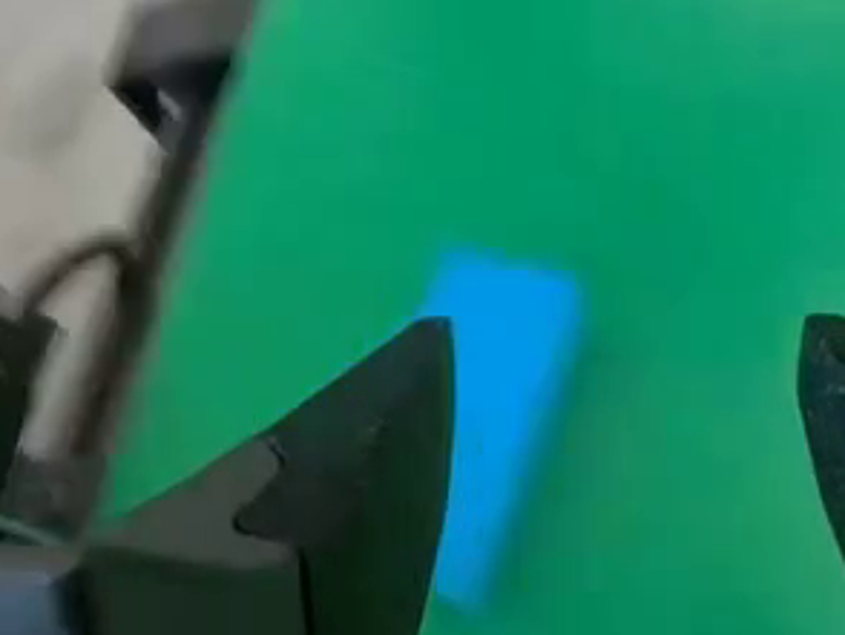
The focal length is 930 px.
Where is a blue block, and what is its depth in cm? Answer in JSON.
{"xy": [507, 303], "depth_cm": 17.5}
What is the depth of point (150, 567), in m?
0.040
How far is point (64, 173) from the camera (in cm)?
128.7
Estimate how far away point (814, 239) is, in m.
0.191
